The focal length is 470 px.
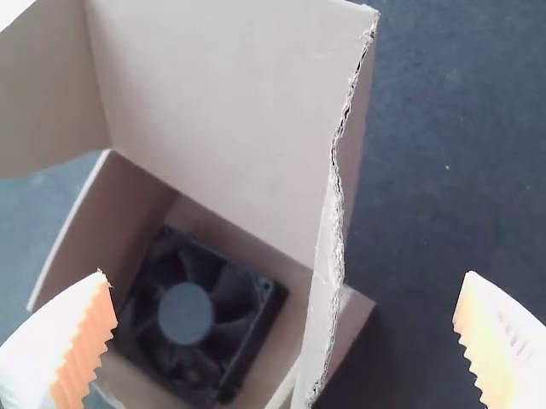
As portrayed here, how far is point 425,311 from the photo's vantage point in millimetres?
277

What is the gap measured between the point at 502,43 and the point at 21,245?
459 millimetres

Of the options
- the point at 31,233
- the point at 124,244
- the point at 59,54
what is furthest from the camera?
the point at 31,233

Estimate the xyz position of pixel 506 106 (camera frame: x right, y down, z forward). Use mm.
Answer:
(165, -79, 296)

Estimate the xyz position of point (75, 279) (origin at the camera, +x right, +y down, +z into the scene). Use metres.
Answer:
(-0.139, 0.044, 0.291)

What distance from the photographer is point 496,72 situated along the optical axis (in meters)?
0.305

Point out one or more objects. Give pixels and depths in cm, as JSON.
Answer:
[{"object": "cooling fan", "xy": [192, 319], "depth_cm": 29.4}]

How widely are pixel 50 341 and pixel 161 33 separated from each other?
0.128 meters

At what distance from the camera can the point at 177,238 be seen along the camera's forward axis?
31.2cm

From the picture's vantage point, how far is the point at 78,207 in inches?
10.71

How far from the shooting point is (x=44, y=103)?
0.199 m

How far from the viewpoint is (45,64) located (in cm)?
18.7

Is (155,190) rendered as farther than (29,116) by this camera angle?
Yes

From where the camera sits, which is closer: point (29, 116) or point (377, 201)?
point (29, 116)

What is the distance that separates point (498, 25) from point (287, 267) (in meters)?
0.258

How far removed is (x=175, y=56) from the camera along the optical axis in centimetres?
17.6

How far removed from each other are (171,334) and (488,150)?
248 millimetres

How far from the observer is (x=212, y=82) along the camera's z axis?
0.573ft
